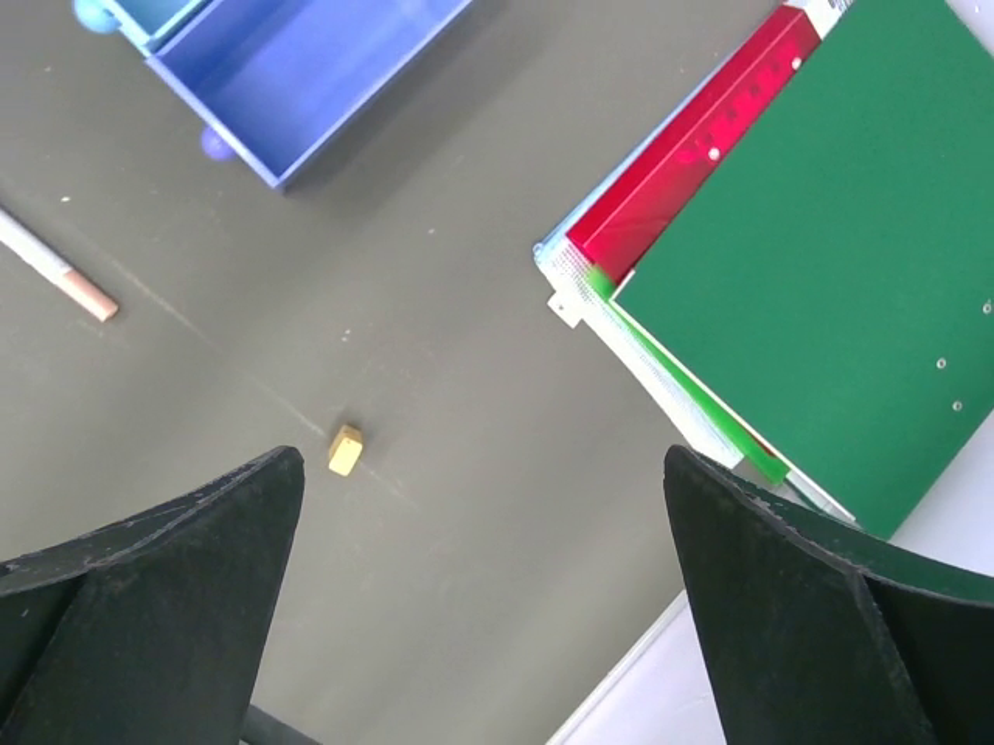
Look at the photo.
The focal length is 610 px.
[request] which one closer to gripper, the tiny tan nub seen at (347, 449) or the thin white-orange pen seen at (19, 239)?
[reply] the tiny tan nub
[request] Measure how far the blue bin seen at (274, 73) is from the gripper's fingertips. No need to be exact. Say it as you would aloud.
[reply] three hundred two millimetres
